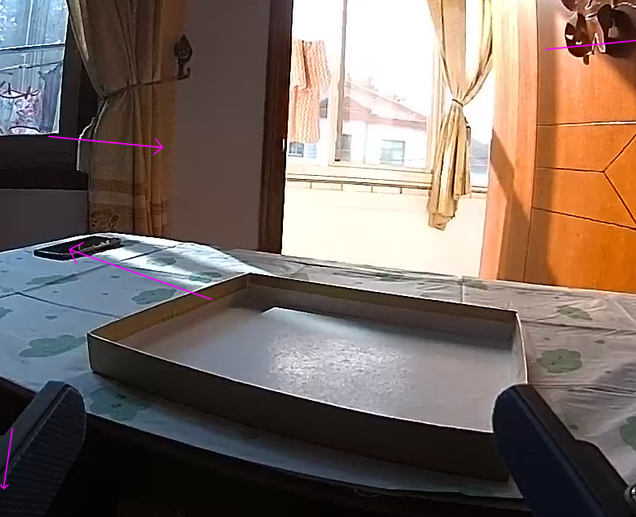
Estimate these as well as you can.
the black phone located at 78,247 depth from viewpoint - 0.759 m.
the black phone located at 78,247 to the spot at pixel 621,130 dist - 1.183 m.
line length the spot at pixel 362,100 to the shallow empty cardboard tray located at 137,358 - 2.918 m.
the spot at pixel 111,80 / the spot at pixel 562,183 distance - 1.260 m.
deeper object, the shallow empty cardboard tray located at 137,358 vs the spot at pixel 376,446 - The shallow empty cardboard tray located at 137,358.
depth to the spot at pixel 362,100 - 3.010 m.
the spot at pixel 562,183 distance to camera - 1.237 m.
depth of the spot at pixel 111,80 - 1.190 m.
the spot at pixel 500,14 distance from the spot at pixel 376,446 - 1.766 m.
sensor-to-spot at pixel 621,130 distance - 0.991 m.
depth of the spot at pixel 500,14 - 1.574 m.
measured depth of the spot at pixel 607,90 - 1.019 m.
